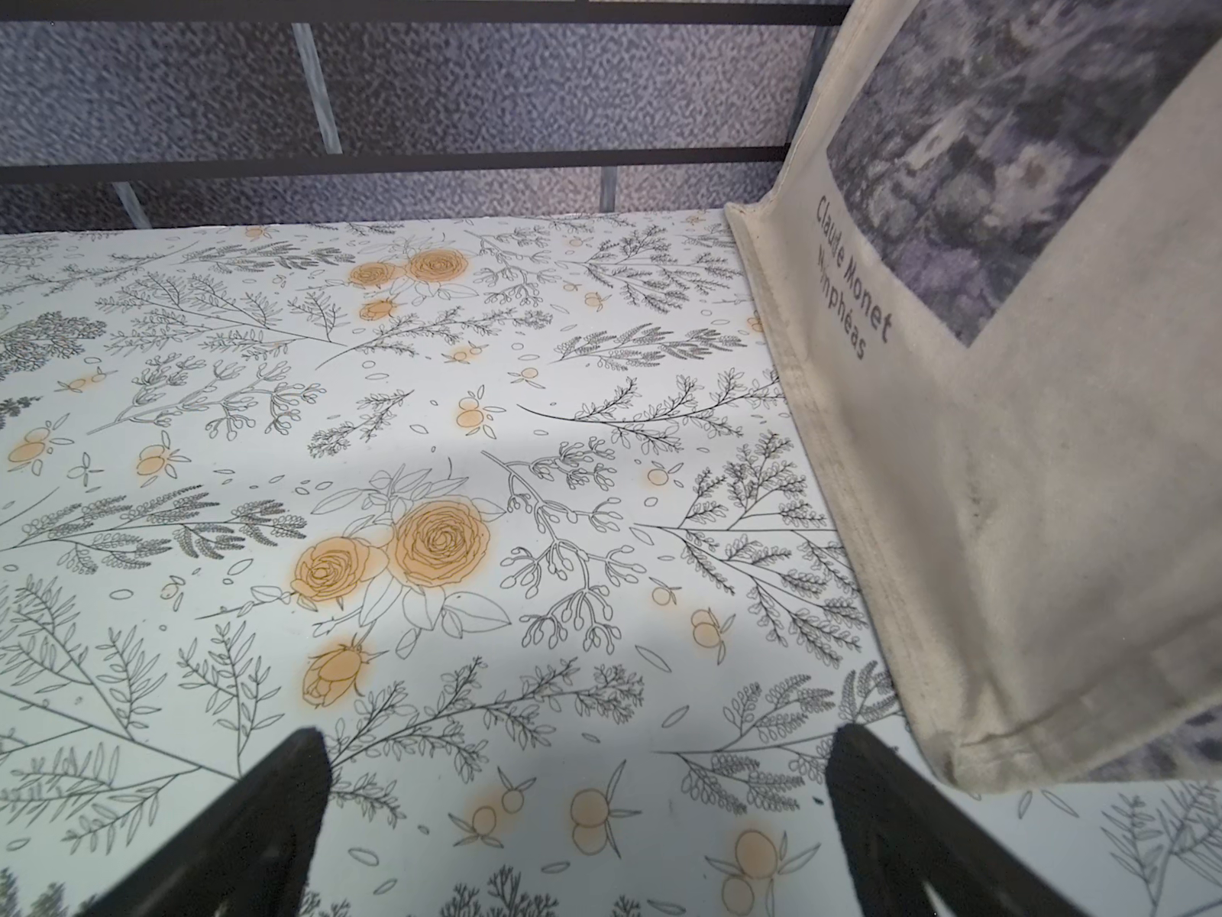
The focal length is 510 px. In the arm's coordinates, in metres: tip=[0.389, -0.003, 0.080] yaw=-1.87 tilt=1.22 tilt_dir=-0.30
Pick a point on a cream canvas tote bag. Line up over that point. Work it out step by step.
Cream canvas tote bag: at (1022, 516)
Spot straight below the gripper: (571, 834)
Offset right in the picture ≈ 0.134 m
Offset up in the picture ≈ 0.068 m
Picture right, in the arm's axes = (cos(yaw), sin(yaw)) = (cos(-1.87), sin(-1.87)) = (-0.295, -0.956)
Picture up, in the arm's axes = (-sin(yaw), cos(yaw)) = (0.956, -0.295)
Move = offset right × picture right + offset up × picture up = 0.134 × (-0.295, -0.956) + 0.068 × (0.956, -0.295) = (0.025, -0.148) m
New position = tip + move = (0.389, -0.003) + (0.025, -0.148) = (0.414, -0.151) m
Length of the move = √(0.025² + (-0.148)²) = 0.150 m
Already lined up (within 0.02 m)? 0.150 ≥ 0.02, so no
